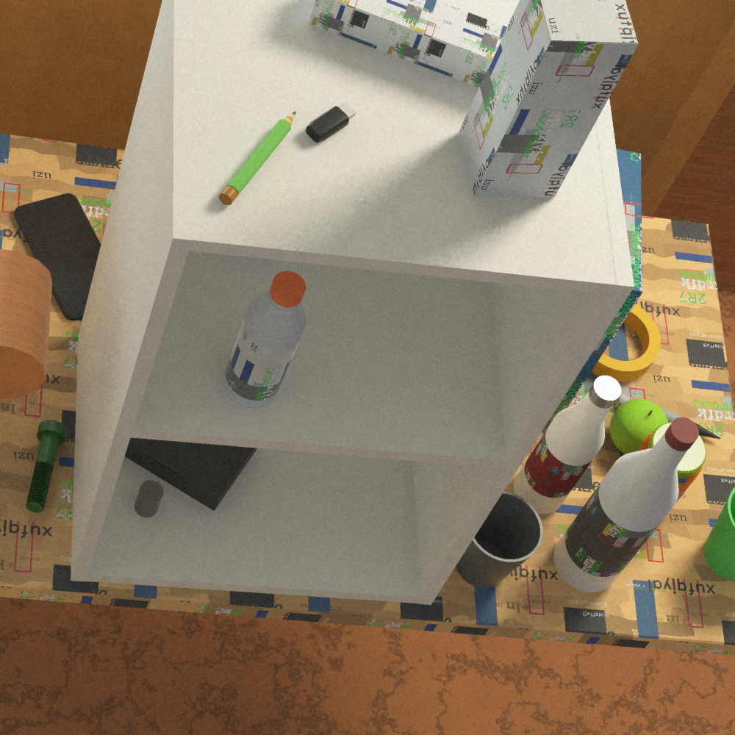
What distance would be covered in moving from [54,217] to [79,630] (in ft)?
2.875

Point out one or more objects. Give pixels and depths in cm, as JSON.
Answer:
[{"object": "bottle", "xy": [623, 511], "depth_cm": 220.3}]

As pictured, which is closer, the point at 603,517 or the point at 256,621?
the point at 603,517

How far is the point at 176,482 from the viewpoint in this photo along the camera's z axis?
2.263m

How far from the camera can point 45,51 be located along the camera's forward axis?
8.449 ft

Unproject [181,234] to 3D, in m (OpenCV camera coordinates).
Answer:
(-0.148, -0.106, 1.686)

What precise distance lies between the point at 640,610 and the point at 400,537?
0.934ft

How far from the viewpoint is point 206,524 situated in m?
2.258

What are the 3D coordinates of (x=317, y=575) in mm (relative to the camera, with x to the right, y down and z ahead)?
(-53, 222, 2260)

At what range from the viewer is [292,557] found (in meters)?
2.263

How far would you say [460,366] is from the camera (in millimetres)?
2067

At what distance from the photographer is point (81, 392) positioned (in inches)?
89.39

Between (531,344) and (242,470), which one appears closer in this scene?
(531,344)

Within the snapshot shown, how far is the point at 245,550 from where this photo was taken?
7.394ft

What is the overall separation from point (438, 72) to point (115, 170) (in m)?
0.740

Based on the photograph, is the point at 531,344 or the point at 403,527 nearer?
the point at 531,344

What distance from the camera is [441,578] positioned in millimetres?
2238

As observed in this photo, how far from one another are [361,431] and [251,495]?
0.324m
